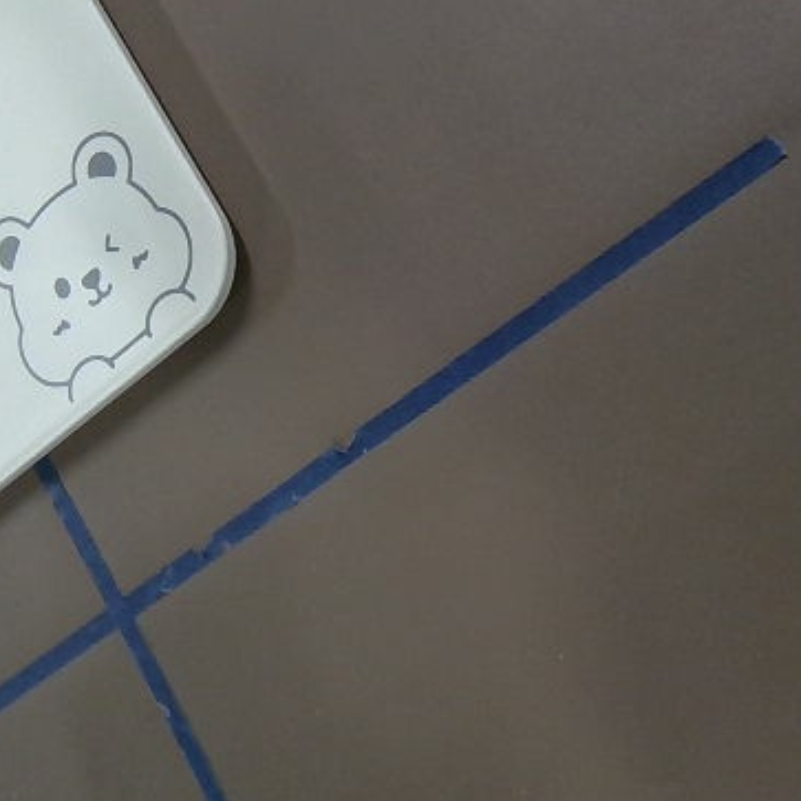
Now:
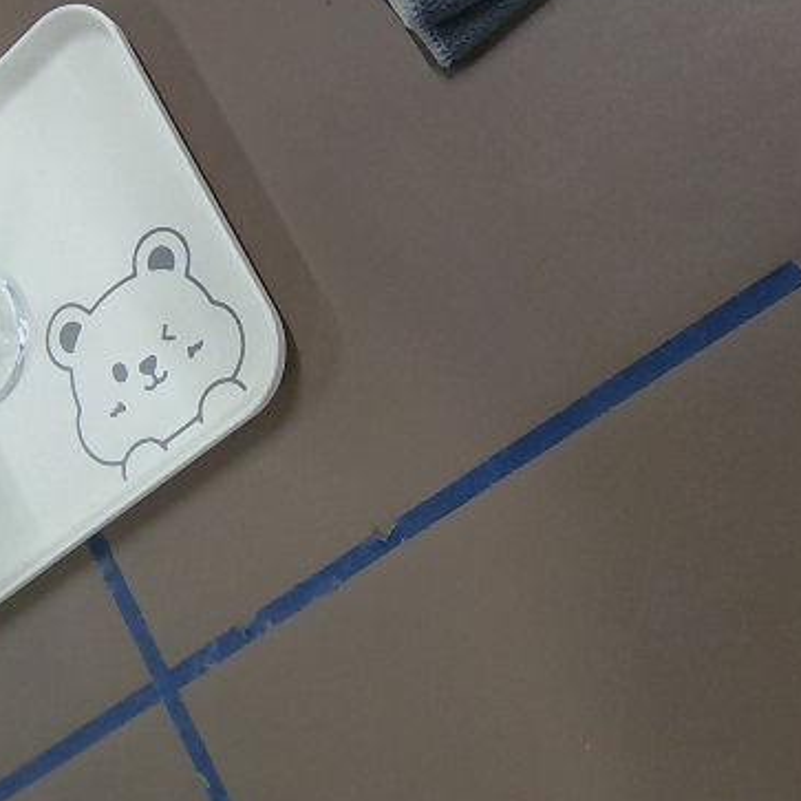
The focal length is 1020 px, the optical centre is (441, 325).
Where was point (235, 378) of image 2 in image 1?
[183, 288]
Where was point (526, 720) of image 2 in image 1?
[496, 631]
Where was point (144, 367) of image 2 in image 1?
[87, 281]
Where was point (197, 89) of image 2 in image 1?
out of view
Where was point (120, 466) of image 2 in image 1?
[66, 387]
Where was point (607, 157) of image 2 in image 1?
[571, 35]
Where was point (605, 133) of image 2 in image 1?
[569, 9]
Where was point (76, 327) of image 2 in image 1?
[14, 242]
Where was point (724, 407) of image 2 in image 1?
[698, 295]
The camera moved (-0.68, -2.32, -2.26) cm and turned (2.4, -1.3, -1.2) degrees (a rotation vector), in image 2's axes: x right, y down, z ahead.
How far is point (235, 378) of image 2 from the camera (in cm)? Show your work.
In image 1: (183, 288)
Lens distortion: small
Without the rotation = (183, 288) rotated by (-2.4, 1.3, 1.2) degrees = (208, 326)
Shift in y = 326 - 378 = -52 px
Pixels from centre = 326 - 325 = 1 px
Depth = (focal length * move down - pixels from centre * move ahead) / shift = (1020 * (-2.32) - 1 * (-2.26)) / (-52) = (-2366.4 - (-2.26)) / (-52) = -2364.14 / (-52) = 45.5 cm
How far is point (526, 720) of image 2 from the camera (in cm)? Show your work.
In image 1: (496, 631)
Lens distortion: small
Without the rotation = (496, 631) rotated by (-2.4, 1.3, 1.2) degrees = (513, 680)
Shift in y = 680 - 720 = -40 px
Pixels from centre = 680 - 325 = 355 px
Depth = (focal length * move down - pixels from centre * move ahead) / shift = (1020 * (-2.32) - 355 * (-2.26)) / (-40) = (-2366.4 - (-802.3)) / (-40) = -1564.1 / (-40) = 39.1 cm
